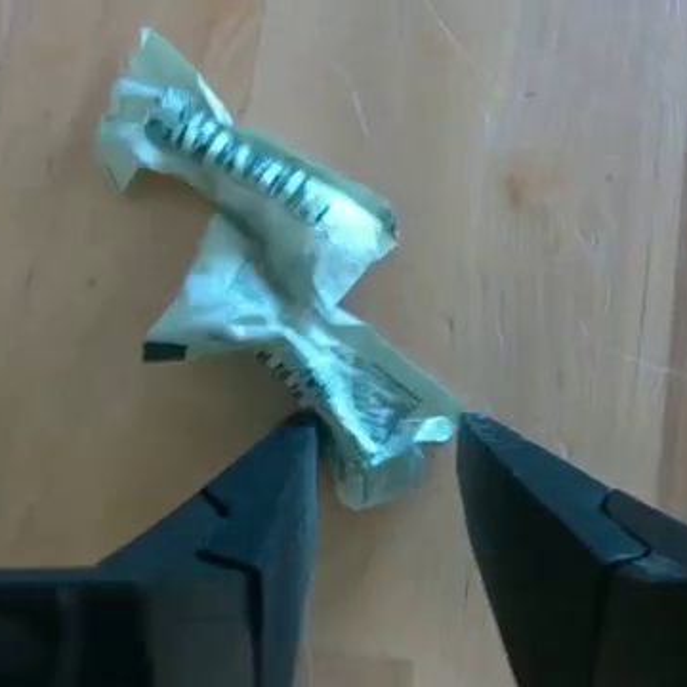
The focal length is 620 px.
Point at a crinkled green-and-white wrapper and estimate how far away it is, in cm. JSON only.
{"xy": [300, 231], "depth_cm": 9.8}
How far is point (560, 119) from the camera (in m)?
0.121
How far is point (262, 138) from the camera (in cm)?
11.3
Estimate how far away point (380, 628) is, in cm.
10.9
